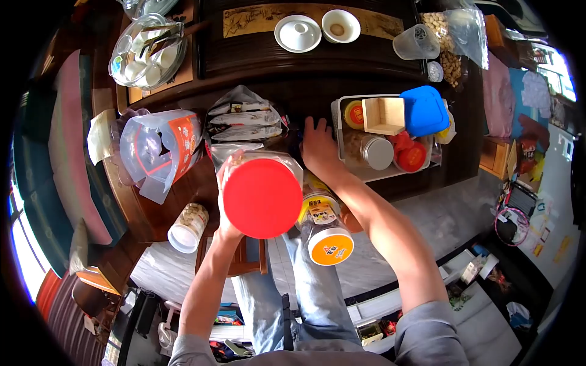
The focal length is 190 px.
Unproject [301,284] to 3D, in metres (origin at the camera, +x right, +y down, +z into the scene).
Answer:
(0.007, 0.356, 0.588)

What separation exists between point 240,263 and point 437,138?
844 mm

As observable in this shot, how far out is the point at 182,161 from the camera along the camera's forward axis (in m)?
0.287

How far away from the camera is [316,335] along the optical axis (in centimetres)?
41.8

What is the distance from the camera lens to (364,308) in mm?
1577

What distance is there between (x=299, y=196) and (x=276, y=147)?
0.224 meters

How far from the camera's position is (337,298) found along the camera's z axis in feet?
1.721

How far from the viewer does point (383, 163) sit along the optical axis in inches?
13.38

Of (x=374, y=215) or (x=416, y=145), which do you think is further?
(x=416, y=145)

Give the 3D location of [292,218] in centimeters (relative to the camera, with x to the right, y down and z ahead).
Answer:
(-0.8, 4.0, 20.6)

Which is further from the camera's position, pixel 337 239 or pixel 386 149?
pixel 386 149

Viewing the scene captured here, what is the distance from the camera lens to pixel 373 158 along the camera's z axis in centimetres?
33.4

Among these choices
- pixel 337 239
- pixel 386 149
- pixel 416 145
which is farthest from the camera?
pixel 416 145

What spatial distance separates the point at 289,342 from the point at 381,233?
39.8cm

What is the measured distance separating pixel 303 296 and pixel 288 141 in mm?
501

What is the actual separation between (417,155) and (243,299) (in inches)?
29.76

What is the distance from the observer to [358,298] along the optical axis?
74.04 inches

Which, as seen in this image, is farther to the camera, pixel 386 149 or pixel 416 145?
pixel 416 145

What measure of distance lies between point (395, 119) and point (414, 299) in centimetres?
36.0

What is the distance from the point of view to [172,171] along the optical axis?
0.245 meters

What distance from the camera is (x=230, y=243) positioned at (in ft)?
1.093

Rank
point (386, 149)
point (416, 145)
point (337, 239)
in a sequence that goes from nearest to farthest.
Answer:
point (337, 239), point (386, 149), point (416, 145)

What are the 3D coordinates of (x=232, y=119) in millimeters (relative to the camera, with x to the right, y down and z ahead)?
(-149, -138, 383)
